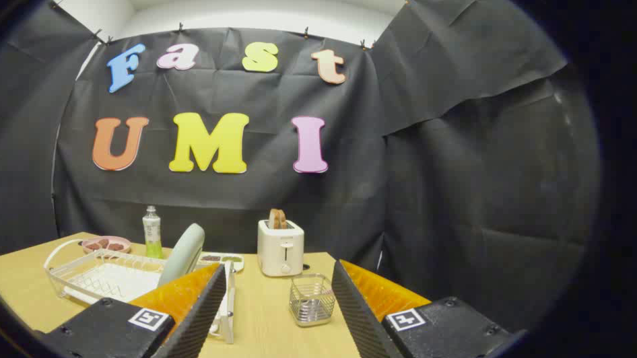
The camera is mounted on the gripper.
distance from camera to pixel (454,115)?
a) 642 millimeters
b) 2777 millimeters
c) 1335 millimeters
a)
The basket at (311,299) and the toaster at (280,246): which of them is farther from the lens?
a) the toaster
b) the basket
a)
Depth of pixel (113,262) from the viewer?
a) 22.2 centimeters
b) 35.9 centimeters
b)
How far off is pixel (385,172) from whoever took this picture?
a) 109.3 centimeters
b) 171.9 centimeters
a)
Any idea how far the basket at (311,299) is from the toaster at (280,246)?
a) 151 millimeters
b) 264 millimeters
b)
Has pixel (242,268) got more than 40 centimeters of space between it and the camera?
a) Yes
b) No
a)
